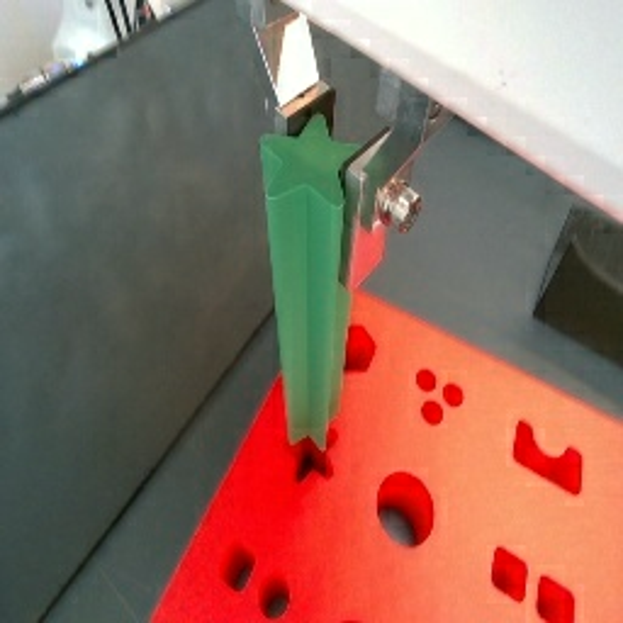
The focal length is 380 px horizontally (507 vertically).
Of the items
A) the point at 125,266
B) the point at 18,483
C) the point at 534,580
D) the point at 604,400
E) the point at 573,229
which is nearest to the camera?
the point at 534,580

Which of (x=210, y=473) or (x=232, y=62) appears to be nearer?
(x=210, y=473)

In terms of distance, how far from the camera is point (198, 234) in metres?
0.330

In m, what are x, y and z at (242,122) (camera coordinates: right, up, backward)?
(-0.059, 0.137, -0.362)

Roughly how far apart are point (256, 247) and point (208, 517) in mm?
193

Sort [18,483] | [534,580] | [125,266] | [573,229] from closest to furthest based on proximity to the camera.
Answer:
[534,580] → [18,483] → [125,266] → [573,229]

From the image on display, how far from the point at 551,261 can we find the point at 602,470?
8.05 inches

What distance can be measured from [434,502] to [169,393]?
0.682 ft

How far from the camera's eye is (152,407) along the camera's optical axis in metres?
0.300

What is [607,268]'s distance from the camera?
38.6 centimetres

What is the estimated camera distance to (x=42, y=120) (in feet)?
0.875

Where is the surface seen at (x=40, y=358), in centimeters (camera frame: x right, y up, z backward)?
(-17.9, -2.3, -25.6)

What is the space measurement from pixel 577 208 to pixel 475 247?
0.104 meters

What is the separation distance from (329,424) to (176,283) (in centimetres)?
15.5

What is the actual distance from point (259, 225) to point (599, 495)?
11.94 inches

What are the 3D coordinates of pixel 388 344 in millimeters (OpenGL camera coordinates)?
(65, -18, -297)

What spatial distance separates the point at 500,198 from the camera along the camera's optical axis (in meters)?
0.461

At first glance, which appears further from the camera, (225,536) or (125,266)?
(125,266)

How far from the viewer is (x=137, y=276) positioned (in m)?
0.299

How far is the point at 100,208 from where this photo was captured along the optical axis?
0.285m

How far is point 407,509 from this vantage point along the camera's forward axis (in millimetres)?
265

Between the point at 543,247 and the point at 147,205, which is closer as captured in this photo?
the point at 147,205

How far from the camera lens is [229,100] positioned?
356 millimetres
